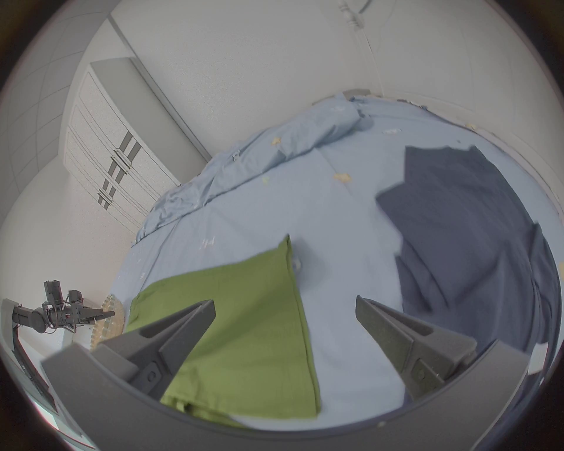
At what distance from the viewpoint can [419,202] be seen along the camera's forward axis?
15.6 centimetres

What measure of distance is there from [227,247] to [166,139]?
1.42m

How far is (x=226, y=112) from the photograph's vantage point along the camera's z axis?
44.79 inches

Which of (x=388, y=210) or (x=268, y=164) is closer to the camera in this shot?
(x=388, y=210)

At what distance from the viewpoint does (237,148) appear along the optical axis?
1.870 feet

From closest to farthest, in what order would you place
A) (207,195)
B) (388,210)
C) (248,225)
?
(388,210), (248,225), (207,195)

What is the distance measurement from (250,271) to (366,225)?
0.18 m

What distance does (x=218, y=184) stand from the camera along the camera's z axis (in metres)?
0.51

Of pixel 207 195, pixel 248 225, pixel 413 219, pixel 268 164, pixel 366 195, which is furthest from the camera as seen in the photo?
pixel 207 195

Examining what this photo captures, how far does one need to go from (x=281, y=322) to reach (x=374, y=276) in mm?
116

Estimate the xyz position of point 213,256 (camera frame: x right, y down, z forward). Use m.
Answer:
(-0.141, 0.063, 0.300)

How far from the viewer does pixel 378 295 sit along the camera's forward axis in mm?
132

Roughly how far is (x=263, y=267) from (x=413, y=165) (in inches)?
12.03

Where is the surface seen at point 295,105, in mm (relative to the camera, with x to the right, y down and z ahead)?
(119, -1024, 1085)

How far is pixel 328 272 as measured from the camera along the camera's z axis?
175 millimetres

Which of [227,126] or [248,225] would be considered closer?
[248,225]

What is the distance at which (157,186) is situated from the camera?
1135mm

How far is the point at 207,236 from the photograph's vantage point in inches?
14.39

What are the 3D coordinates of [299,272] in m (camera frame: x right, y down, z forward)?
(0.023, 0.061, 0.192)

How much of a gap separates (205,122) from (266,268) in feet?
5.25

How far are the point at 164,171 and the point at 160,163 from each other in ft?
0.22

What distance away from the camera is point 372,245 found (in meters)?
0.17

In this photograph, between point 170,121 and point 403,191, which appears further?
point 170,121
